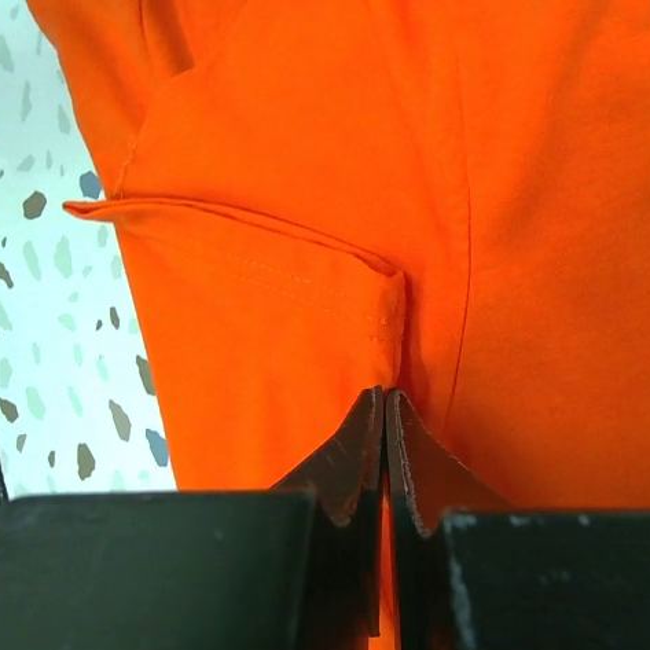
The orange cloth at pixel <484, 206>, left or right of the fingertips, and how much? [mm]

Right 27 millimeters

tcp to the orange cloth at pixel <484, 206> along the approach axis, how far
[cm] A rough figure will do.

Around 4 centimeters

